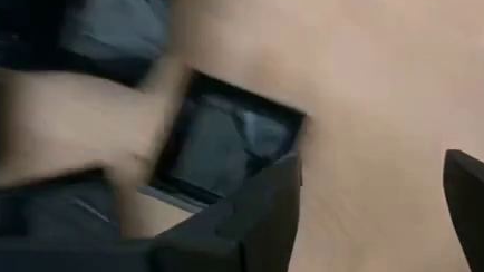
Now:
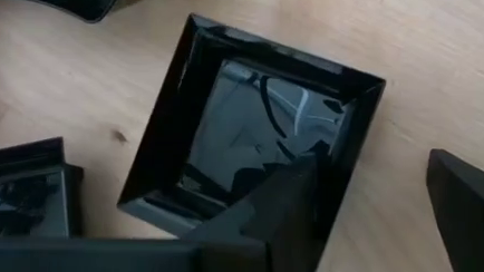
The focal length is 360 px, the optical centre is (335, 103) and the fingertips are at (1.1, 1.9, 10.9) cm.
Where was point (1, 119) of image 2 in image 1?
[44, 150]
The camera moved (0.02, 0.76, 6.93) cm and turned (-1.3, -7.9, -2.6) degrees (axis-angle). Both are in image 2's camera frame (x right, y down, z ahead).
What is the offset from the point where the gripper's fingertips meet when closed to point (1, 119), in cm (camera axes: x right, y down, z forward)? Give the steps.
Same point in image 1: (44, 150)
Lens distortion: small
With the camera's turn undone = (44, 150) rotated by (1.3, 7.9, 2.6) degrees = (117, 127)
Shift in x = 117 - 1 = 116 px
Pixels from centre = 117 - 335 = -218 px
Depth = (focal length · move right - pixels from centre · move ahead) / shift = (360 · 0.02 - (-218) · 6.93) / 116 = (7.2 - (-1510.74)) / 116 = 1517.94 / 116 = 13.1 cm
Right of the camera = (x - centre x) · depth / focal length = (1 - 335) · 13.1 / 360 = -12.2 cm
Down from the camera = (y - centre y) · depth / focal length = (119 - 103) · 13.1 / 360 = 0.6 cm
Offset = (right, down, depth) - fingertips = (-12.2, 0.6, 13.1) - (1.1, 1.9, 10.9) = (-13.3, -1.3, 2.2) cm
Would the fingertips close on that exact spot? no
